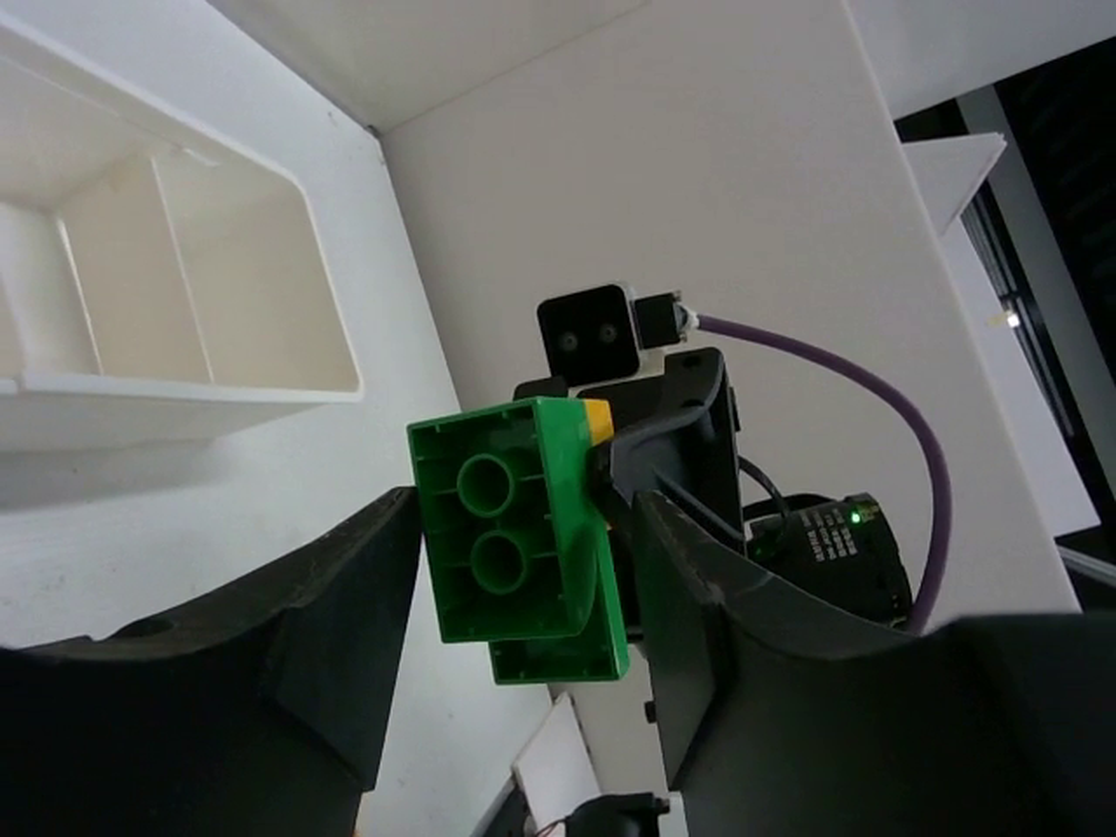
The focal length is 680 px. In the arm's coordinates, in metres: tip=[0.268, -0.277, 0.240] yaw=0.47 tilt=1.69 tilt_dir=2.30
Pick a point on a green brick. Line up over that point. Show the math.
Green brick: at (506, 523)
Spot straight below the gripper: (535, 502)
Offset right in the image ≈ -0.003 m
Offset up in the image ≈ -0.008 m
Image right, in the arm's axes = (cos(yaw), sin(yaw)) = (cos(0.47), sin(0.47)) = (0.892, 0.453)
Image up, in the arm's axes = (-sin(yaw), cos(yaw)) = (-0.453, 0.892)
Move = offset right * image right + offset up * image up = -0.003 * (0.892, 0.453) + (-0.008) * (-0.453, 0.892) = (0.001, -0.008) m
New position = tip + move = (0.268, -0.277) + (0.001, -0.008) = (0.269, -0.285) m
Length of the move = sqrt(0.001^2 + (-0.008)^2) = 0.008 m
Lined up already (within 0.02 m)? 0.008 < 0.02, so yes
